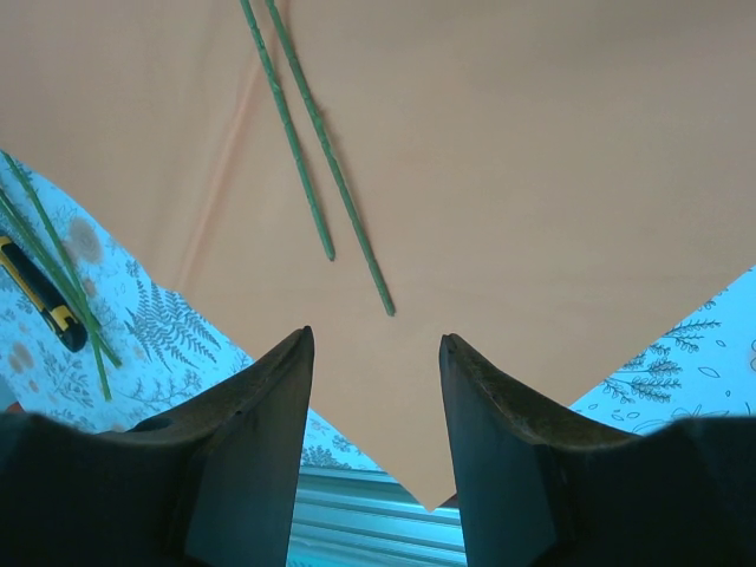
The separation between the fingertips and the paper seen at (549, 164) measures 14 cm.
